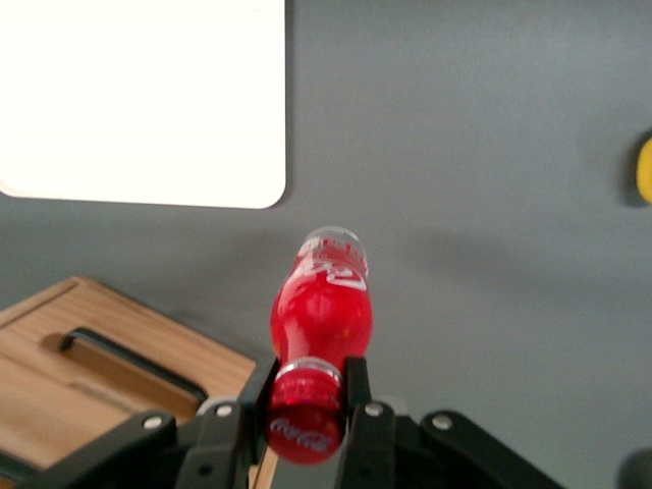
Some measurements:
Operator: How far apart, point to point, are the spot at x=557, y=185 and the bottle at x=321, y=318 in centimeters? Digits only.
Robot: 40.3
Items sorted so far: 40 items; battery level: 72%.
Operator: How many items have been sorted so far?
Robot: So far, 40 items have been sorted.
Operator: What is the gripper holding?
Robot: A red Coca-Cola bottle
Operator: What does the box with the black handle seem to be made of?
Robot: Light brown wood
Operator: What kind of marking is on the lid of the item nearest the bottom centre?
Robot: White cursive lettering
